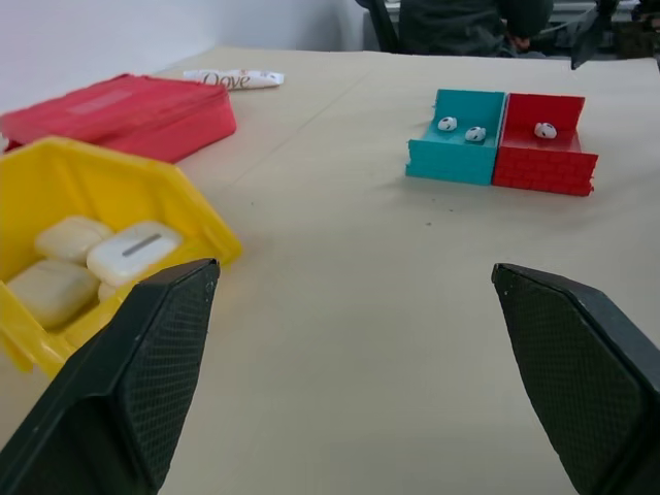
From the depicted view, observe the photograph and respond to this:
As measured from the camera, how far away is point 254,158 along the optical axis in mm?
436

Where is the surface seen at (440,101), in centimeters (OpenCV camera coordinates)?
(12.8, -16.7, 45.7)

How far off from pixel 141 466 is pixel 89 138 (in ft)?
1.30

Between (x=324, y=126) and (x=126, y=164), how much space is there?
0.28 m

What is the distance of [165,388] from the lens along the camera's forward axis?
6.8cm

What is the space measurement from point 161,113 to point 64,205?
0.492ft

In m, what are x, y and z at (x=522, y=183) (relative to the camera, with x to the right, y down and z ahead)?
(0.162, -0.055, 0.335)

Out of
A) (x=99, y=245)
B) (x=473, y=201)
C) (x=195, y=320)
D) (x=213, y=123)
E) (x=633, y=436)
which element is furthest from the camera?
(x=213, y=123)

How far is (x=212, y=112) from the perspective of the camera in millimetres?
460

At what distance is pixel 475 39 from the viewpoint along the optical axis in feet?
3.50

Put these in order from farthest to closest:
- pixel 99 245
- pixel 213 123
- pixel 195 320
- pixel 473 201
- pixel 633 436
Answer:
1. pixel 213 123
2. pixel 473 201
3. pixel 99 245
4. pixel 195 320
5. pixel 633 436

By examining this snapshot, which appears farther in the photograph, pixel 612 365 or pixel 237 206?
pixel 237 206

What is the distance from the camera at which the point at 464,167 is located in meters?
0.35

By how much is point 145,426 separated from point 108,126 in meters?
0.41

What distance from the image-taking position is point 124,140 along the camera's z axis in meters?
0.39

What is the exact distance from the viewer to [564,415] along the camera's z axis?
0.07 metres

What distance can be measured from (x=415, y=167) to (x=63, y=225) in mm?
288

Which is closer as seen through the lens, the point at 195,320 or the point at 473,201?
the point at 195,320

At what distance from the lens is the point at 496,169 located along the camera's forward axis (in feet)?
1.11

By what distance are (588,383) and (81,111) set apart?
1.715ft

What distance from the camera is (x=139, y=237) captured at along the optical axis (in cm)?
24.7

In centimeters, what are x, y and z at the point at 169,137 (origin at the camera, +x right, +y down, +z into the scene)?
(-16.5, -11.6, 42.2)

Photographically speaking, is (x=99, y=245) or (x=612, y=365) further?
(x=99, y=245)
